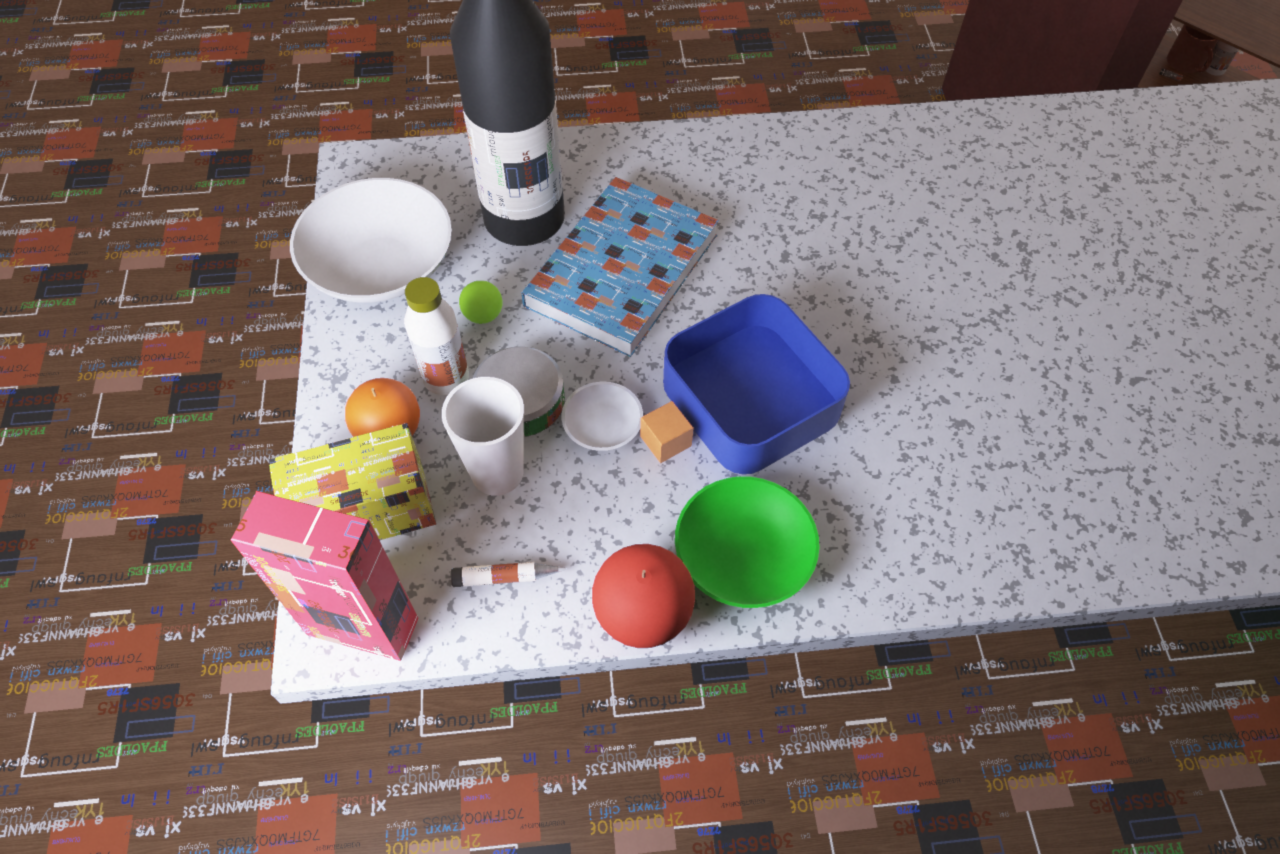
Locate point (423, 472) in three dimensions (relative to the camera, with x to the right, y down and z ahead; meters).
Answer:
(-0.196, 0.041, 0.919)

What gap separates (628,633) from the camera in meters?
0.793

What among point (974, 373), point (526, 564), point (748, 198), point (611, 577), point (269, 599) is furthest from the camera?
point (269, 599)

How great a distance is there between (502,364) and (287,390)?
1.104 m

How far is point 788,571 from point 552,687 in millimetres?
848

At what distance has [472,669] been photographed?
832 mm

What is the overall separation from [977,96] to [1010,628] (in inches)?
63.34

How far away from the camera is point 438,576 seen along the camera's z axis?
0.875m

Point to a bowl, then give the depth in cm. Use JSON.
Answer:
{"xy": [370, 239], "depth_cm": 107.0}

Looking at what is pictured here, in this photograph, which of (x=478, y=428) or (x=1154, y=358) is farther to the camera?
(x=1154, y=358)

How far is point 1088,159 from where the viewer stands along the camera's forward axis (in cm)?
114.3

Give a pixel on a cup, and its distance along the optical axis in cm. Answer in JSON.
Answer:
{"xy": [487, 421], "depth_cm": 89.9}

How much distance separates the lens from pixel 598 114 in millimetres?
2312

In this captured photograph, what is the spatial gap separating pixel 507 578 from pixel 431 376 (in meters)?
0.213

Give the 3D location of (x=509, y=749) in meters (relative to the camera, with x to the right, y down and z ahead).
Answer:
(-0.202, 0.499, 1.569)

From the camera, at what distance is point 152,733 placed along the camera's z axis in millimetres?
1578

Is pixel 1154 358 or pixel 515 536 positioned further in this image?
pixel 1154 358

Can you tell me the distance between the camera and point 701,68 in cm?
239.6

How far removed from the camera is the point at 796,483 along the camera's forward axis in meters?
0.924
